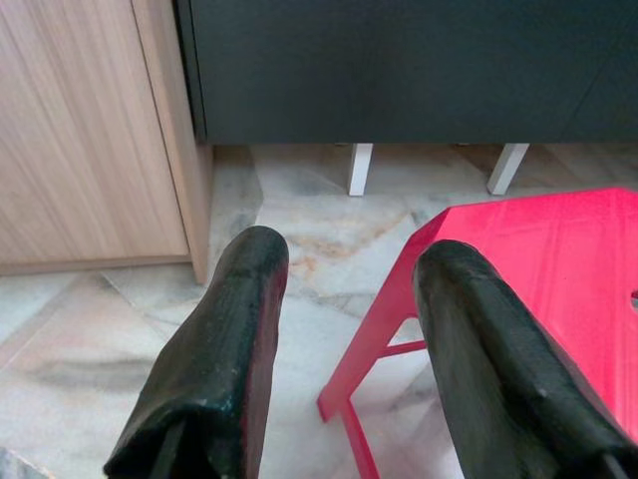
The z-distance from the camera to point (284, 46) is 66.0 centimetres.
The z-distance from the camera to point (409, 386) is 70.1 centimetres.
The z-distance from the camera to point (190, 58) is 65.0 centimetres.
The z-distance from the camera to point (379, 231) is 95.4 centimetres.
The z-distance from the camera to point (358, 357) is 50.4 centimetres.
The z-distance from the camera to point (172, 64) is 58.0 centimetres.
